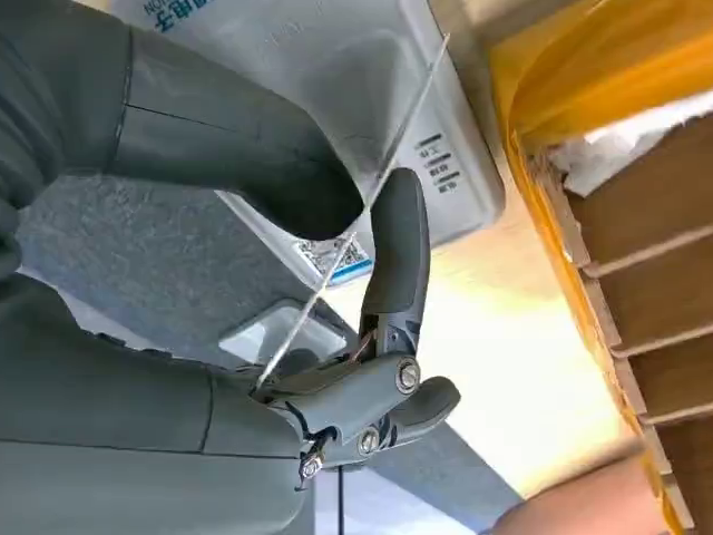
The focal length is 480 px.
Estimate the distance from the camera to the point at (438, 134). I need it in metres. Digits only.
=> 0.151
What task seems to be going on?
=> Handling a thin, flat piece, perhaps for scanning or packing
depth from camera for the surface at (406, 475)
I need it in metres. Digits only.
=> 2.528
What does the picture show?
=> A dark grey robot hand holds a thin, pale strip above a work surface, with a light grey device bearing Chinese text and a taped, divided cardboard box nearby.
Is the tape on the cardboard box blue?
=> No, the tape on the cardboard box is yellow-orange.
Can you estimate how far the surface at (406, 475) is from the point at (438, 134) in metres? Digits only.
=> 2.646
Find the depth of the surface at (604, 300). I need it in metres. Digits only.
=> 0.124
